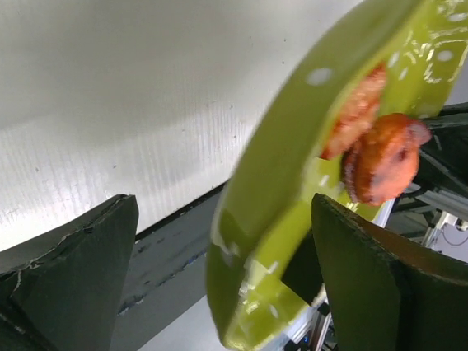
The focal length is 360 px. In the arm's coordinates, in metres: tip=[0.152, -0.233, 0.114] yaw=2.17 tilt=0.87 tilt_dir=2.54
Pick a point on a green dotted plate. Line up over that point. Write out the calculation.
Green dotted plate: at (409, 29)
Where the gripper would land: (102, 128)
Offset right in the image ≈ 0.040 m
Offset up in the image ≈ 0.071 m
Image right, in the arm's axes = (cos(yaw), sin(yaw)) = (cos(2.17), sin(2.17)) = (-0.564, 0.826)
Image up, in the arm's axes = (-sin(yaw), cos(yaw)) = (-0.826, -0.564)
Move = offset right × image right + offset up × image up = 0.040 × (-0.564, 0.826) + 0.071 × (-0.826, -0.564) = (-0.081, -0.007) m
New position = tip + move = (0.152, -0.233) + (-0.081, -0.007) = (0.071, -0.240) m
Length of the move = √((-0.081)² + (-0.007)²) = 0.081 m
Lined up before the move (within 0.02 m)? 0.081 ≥ 0.02, so no
